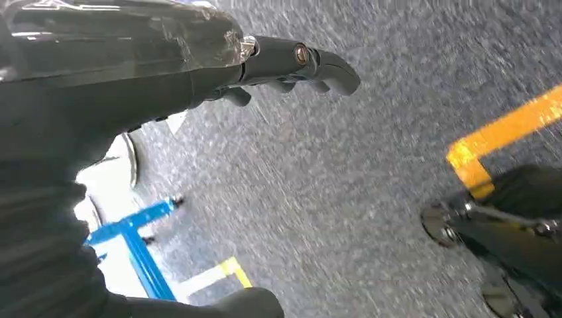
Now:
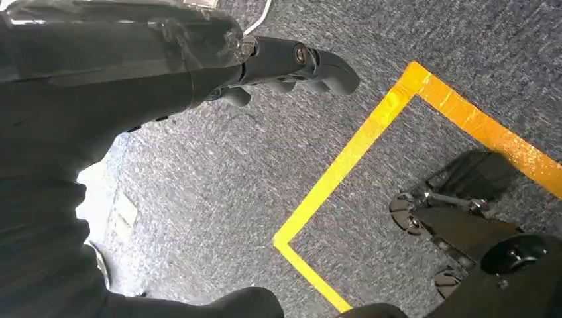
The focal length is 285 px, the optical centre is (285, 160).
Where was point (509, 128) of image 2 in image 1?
out of view
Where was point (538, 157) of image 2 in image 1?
out of view
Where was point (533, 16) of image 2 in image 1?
out of view
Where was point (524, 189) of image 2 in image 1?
out of view
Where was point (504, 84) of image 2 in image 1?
out of view
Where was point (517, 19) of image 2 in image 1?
out of view
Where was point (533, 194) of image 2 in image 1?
out of view
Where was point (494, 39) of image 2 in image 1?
out of view
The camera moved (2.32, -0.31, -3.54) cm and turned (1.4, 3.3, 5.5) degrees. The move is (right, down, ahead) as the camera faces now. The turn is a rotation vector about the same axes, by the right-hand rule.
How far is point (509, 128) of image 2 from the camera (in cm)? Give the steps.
Match in image 1: out of view, so can't triangulate
Estimated depth ≈ 48.7 cm
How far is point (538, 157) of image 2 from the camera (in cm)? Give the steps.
Match in image 1: out of view, so can't triangulate
Estimated depth ≈ 47.5 cm
